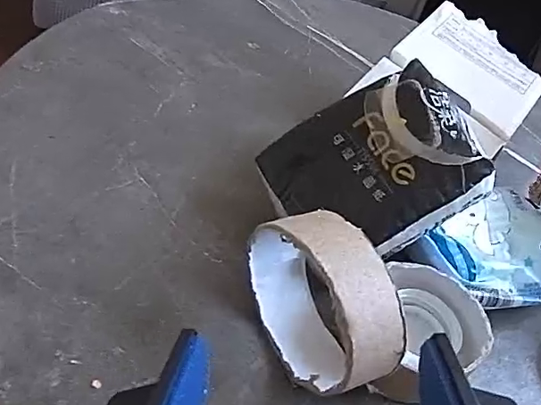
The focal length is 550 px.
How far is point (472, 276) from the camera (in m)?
0.205
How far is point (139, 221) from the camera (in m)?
0.188
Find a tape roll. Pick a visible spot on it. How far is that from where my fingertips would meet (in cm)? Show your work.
Where the fingertips would meet: pixel (312, 348), depth ≈ 13.1 cm
Tape roll: pixel (325, 244), depth ≈ 15.0 cm
Forward = object depth − fingertip depth = 15.0 − 13.1 = 1.9 cm
Right of the fingertips ≈ 0.4 cm
Down from the fingertips ≈ -2.4 cm
Straight-line distance = √(forward² + right² + down²) = √(1.9² + 0.4² + (-2.4)²) = 3.1 cm
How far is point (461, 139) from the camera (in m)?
0.189
